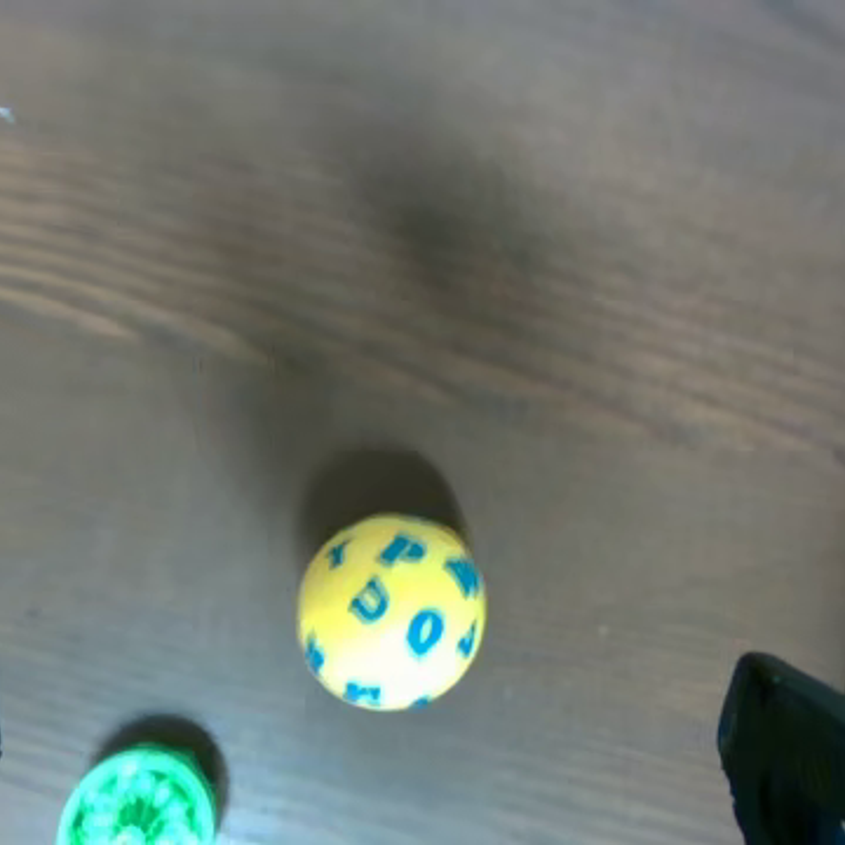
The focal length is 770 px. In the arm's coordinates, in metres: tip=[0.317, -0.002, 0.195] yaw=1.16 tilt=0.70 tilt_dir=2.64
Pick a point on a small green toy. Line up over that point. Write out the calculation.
Small green toy: at (142, 801)
Going straight down, the gripper lands at: (308, 645)
Offset right in the picture ~ -0.056 m
Offset up in the picture ~ -0.053 m
Picture right, in the arm's axes = (cos(yaw), sin(yaw)) = (cos(1.16), sin(1.16)) = (0.399, 0.917)
Picture up, in the arm's axes = (-sin(yaw), cos(yaw)) = (-0.917, 0.399)
Move = offset right * picture right + offset up * picture up = -0.056 * (0.399, 0.917) + (-0.053) * (-0.917, 0.399) = (0.026, -0.072) m
New position = tip + move = (0.317, -0.002) + (0.026, -0.072) = (0.343, -0.074) m
Distance to move = sqrt(0.026**2 + (-0.072)**2) = 0.077 m
Lined up to begin with (within 0.02 m)? 0.077 >= 0.02, so no
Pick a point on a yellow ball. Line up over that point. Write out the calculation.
Yellow ball: at (393, 585)
Going straight down, the gripper lands at: (308, 645)
Offset right in the picture ~ 0.026 m
Offset up in the picture ~ 0.019 m
Picture right, in the arm's axes = (cos(yaw), sin(yaw)) = (cos(1.16), sin(1.16)) = (0.399, 0.917)
Picture up, in the arm's axes = (-sin(yaw), cos(yaw)) = (-0.917, 0.399)
Move = offset right * picture right + offset up * picture up = 0.026 * (0.399, 0.917) + 0.019 * (-0.917, 0.399) = (-0.007, 0.031) m
New position = tip + move = (0.317, -0.002) + (-0.007, 0.031) = (0.310, 0.029) m
Distance to move = sqrt((-0.007)**2 + 0.031**2) = 0.032 m
Lined up to begin with (within 0.02 m)? 0.032 >= 0.02, so no
